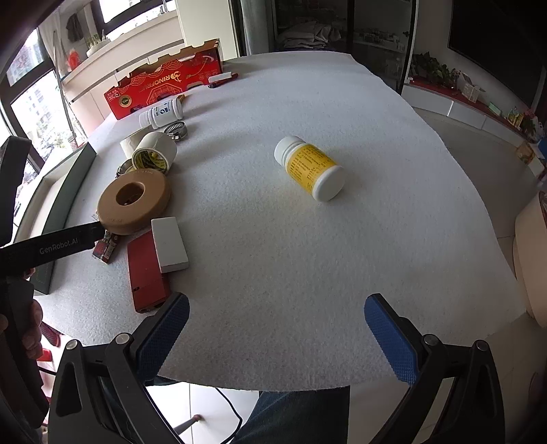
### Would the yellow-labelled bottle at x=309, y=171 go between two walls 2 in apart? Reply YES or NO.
YES

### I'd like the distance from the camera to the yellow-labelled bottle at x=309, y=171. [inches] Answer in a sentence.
From the viewpoint of this photo, the yellow-labelled bottle at x=309, y=171 is 6.0 in away.

